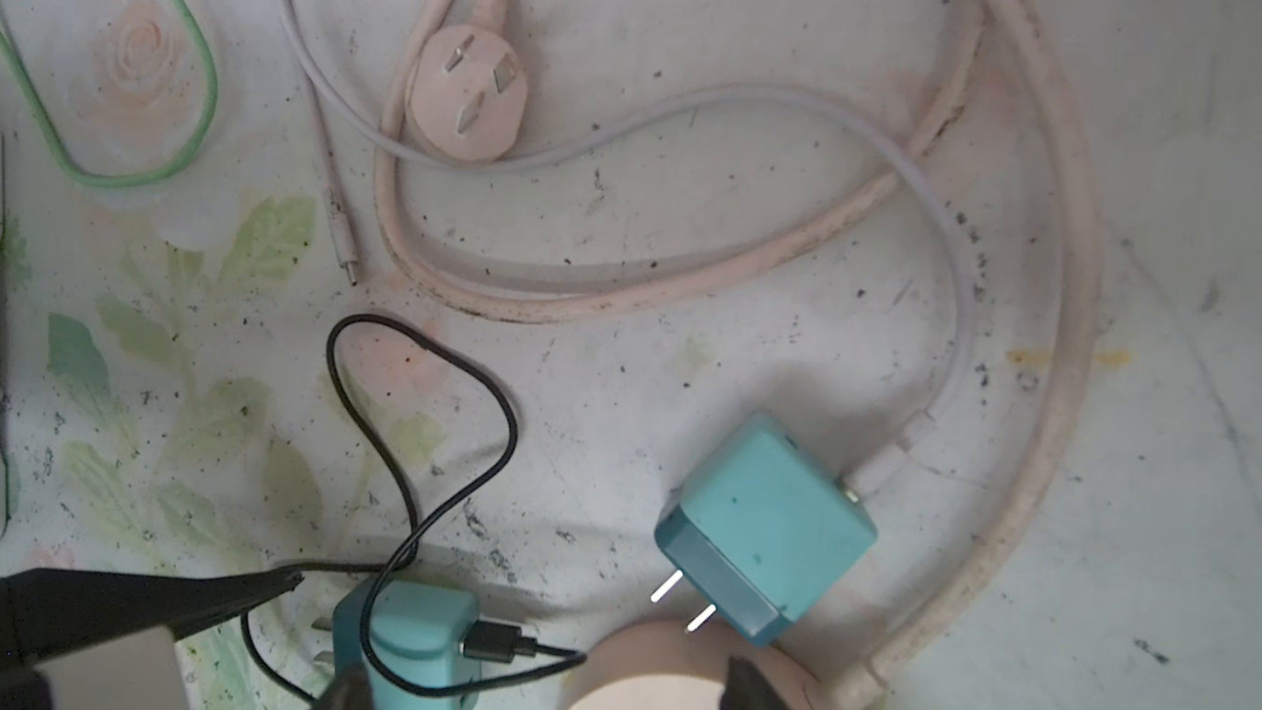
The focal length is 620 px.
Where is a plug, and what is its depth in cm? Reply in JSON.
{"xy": [762, 529], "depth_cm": 16.4}
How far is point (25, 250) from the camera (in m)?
0.276
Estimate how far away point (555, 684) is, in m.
0.217
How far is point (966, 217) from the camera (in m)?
0.165
